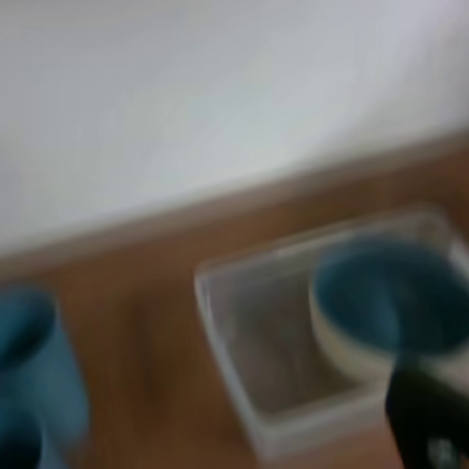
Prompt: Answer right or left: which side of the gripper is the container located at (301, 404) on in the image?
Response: right

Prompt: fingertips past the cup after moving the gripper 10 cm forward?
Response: nope

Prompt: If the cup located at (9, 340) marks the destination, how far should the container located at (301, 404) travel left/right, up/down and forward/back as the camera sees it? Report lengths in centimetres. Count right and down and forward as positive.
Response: (-29.8, -8.3, -5.3)

